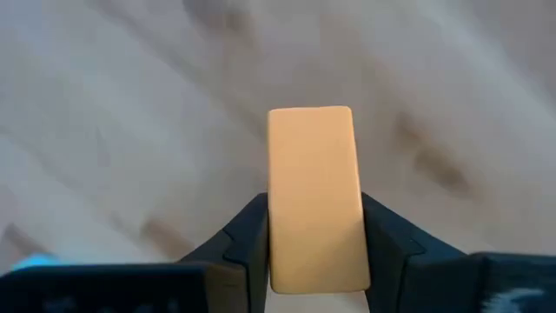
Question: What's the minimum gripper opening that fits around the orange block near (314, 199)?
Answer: roughly 2.8 cm

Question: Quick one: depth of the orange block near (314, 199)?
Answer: roughly 8.4 cm

